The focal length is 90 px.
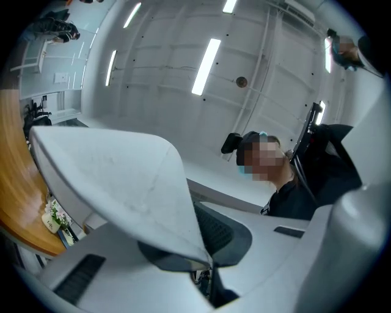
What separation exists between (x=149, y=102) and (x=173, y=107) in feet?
2.862

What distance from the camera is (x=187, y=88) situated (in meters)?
2.065

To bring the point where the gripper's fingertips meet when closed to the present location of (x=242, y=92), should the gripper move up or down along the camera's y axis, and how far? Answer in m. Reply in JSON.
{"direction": "up", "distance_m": 1.530}

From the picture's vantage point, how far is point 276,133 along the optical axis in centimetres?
184.0

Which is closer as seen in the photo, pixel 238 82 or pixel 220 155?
pixel 238 82

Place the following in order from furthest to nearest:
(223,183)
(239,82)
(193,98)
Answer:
(193,98) → (223,183) → (239,82)

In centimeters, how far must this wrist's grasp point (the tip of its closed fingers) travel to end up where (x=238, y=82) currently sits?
177.9

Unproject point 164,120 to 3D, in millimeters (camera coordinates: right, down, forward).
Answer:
(-913, -1095, 2568)

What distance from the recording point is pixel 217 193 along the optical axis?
4.970 feet

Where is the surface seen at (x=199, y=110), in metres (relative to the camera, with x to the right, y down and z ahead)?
(0.108, -1.196, 2.220)

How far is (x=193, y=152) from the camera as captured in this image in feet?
7.733

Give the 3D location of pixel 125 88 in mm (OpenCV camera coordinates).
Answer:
(-2518, -2456, 2402)

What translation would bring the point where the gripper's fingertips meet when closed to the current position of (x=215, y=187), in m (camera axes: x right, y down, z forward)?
(0.364, 0.498, 1.481)

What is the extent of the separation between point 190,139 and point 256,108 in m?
1.864

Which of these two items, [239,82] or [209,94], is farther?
[209,94]

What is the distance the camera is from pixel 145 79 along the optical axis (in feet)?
7.090

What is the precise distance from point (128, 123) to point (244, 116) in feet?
11.734

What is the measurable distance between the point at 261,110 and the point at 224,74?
1.216m

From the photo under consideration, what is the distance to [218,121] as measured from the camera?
2.191 meters

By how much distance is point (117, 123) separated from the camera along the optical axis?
2.619 meters

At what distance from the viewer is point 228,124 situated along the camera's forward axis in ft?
7.032

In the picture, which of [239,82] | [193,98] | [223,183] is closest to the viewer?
[239,82]

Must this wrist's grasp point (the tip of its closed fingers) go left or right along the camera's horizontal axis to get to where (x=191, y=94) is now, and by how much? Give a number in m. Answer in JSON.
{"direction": "left", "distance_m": 0.104}

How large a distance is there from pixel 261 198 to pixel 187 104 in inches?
110.51

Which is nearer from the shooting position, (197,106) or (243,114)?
(243,114)

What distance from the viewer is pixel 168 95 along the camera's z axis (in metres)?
2.250

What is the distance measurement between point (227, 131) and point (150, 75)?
284.1 centimetres
